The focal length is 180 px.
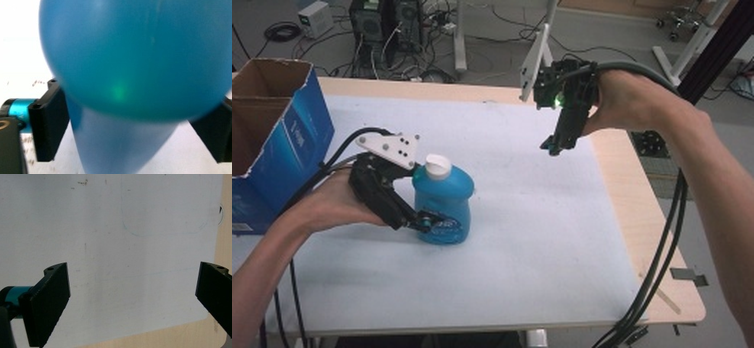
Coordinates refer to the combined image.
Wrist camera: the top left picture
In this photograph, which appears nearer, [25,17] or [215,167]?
[215,167]

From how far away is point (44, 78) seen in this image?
0.21 m

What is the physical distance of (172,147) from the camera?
0.611 ft

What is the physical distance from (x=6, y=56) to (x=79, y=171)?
0.17 m

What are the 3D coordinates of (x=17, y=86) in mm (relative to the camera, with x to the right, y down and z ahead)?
(-114, -1, 205)

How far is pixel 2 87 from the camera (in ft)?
0.67

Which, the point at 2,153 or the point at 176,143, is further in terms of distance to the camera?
the point at 176,143

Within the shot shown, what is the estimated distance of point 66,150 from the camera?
0.17 meters

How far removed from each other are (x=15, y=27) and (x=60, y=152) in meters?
0.20

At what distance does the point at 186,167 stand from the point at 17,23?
28.9 cm

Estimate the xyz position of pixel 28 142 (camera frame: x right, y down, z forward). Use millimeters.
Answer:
(-86, 54, 174)

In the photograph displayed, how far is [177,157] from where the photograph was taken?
0.596 ft

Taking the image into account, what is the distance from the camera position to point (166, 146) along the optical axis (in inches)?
7.35

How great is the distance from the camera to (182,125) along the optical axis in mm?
201

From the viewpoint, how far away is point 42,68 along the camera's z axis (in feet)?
0.73
